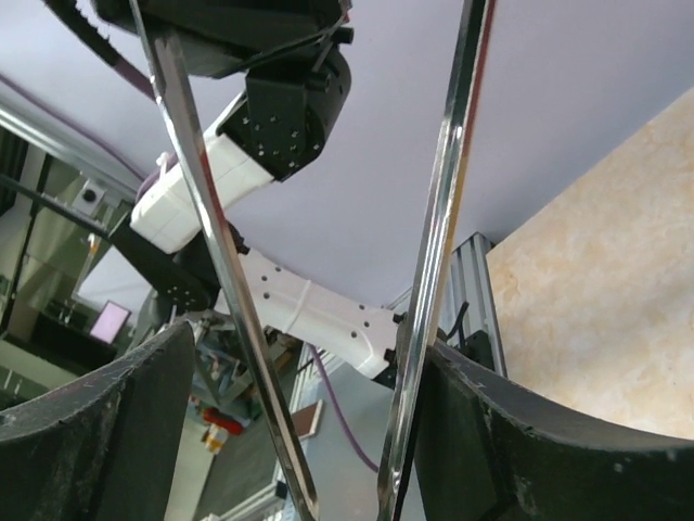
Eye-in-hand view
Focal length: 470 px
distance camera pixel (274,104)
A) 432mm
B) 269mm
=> B
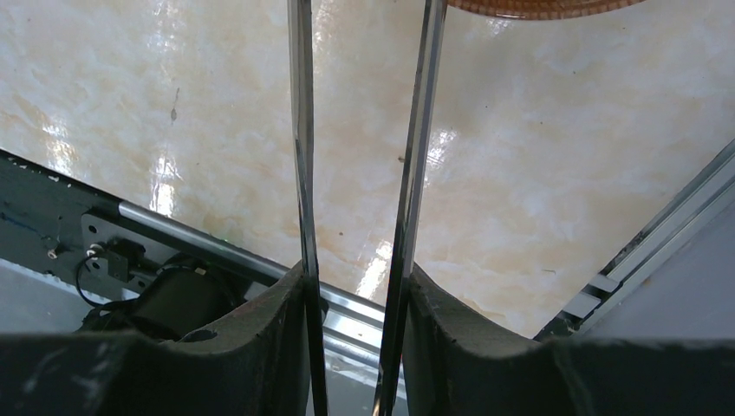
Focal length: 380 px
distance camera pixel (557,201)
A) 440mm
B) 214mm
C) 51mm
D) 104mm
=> B
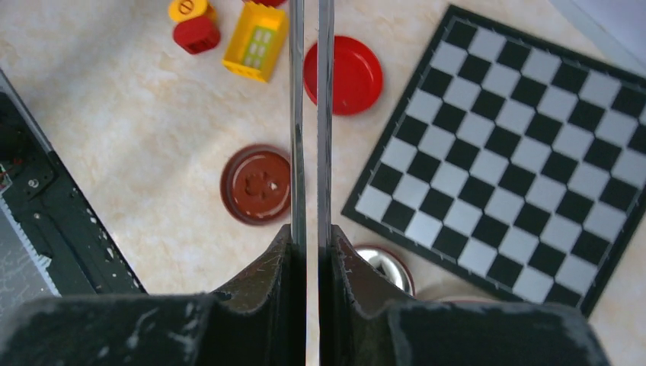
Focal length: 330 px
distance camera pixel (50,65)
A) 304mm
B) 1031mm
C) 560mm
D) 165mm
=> C
